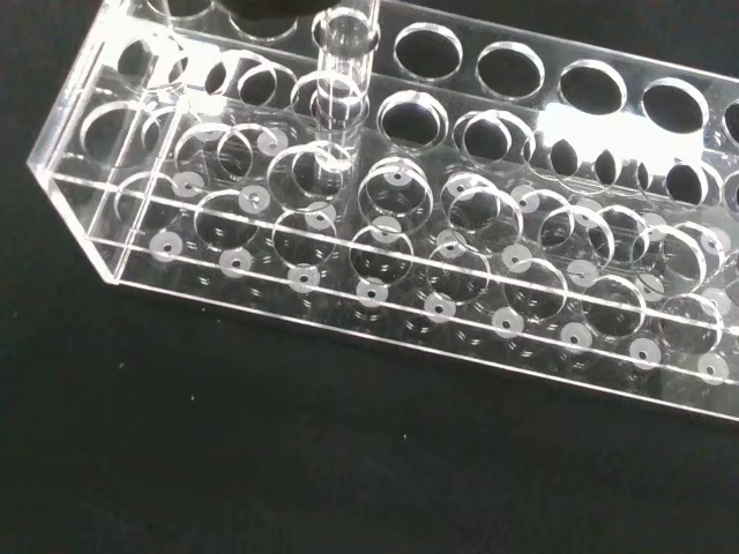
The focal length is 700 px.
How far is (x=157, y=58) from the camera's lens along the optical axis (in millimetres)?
206

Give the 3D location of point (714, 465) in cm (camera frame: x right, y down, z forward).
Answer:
(11.2, 6.2, 23.5)

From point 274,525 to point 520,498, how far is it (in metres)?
0.08

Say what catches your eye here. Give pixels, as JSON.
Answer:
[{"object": "clear plastic rack", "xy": [381, 241]}, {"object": "clear test tube", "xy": [341, 94]}]

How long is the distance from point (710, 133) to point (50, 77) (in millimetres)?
229

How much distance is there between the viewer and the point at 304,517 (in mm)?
216

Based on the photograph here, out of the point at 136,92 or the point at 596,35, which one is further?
the point at 596,35

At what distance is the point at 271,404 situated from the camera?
0.747ft

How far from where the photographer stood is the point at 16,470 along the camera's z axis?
213 millimetres

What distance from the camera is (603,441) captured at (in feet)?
0.77

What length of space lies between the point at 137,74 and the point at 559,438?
0.17 meters

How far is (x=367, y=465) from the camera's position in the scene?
0.733ft

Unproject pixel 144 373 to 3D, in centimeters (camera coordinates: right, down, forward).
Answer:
(-7.3, 3.1, 22.8)

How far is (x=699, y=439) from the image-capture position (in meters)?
0.24

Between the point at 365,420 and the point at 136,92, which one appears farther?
the point at 365,420

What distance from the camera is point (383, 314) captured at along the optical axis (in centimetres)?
24.0

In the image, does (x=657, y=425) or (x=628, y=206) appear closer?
(x=628, y=206)

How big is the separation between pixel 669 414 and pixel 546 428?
43mm
